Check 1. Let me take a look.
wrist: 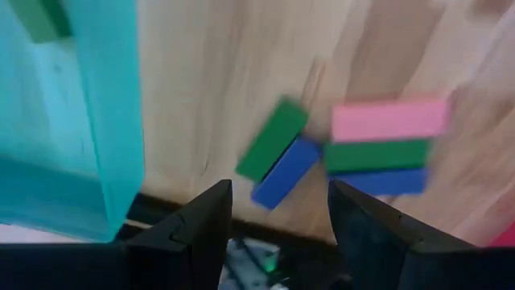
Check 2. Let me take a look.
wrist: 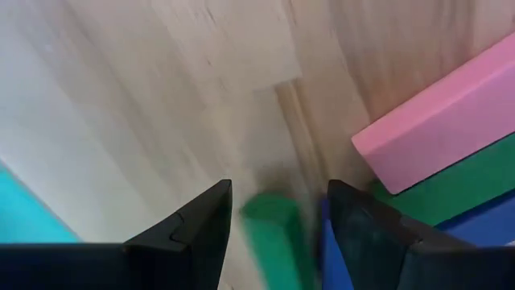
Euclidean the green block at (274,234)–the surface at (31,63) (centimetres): 11.6
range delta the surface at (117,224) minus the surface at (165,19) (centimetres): 4.8
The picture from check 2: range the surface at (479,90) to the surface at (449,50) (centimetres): 1.7
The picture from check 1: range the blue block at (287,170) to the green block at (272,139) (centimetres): 3.0
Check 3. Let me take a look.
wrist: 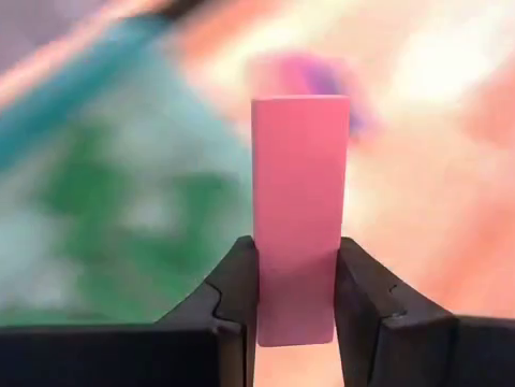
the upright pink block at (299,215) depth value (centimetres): 9.1
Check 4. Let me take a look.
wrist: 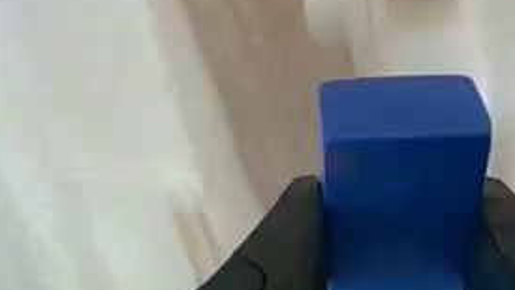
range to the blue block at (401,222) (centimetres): 8.4
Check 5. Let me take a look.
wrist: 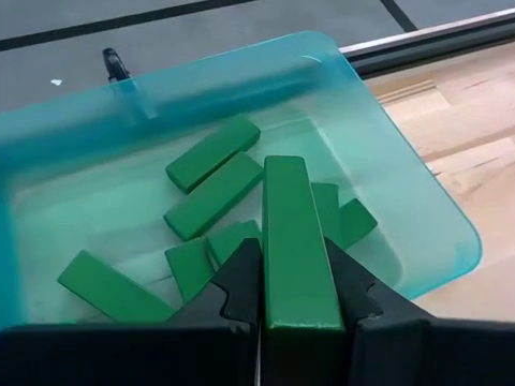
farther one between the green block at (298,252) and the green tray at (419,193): green tray
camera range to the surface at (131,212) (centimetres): 23.9
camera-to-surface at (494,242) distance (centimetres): 25.4
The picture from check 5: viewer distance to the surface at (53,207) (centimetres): 23.7
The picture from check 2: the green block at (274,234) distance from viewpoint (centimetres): 11.8
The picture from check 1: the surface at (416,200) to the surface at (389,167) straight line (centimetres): 5.9
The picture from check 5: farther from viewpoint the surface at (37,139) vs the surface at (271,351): surface at (37,139)
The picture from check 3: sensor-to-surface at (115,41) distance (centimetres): 23.2
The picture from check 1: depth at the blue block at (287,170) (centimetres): 21.7
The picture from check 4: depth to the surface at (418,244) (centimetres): 8.9
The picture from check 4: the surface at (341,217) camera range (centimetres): 8.8
